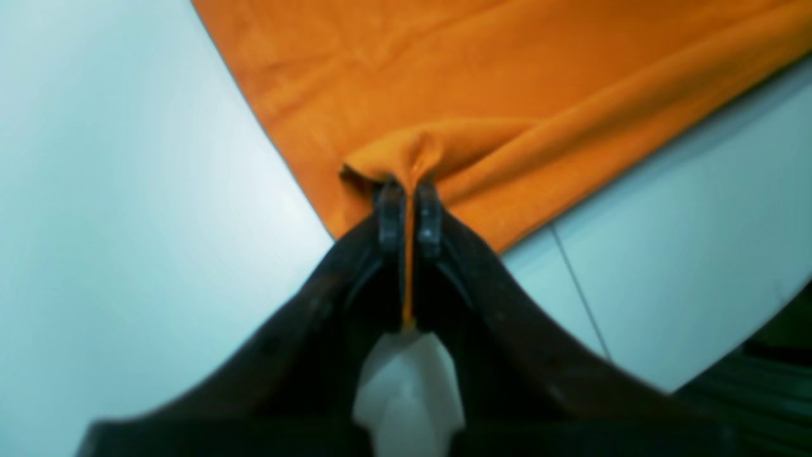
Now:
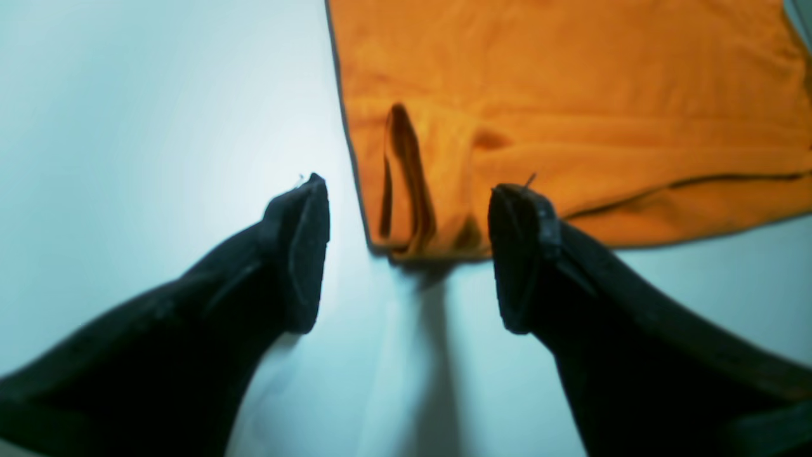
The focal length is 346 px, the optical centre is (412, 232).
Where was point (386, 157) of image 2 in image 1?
moved
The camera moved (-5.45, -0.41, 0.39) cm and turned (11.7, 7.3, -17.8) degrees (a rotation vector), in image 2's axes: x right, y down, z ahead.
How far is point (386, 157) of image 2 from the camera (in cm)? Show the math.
Match in image 1: it moved, so can't triangulate
Depth ≈ 15.4 cm
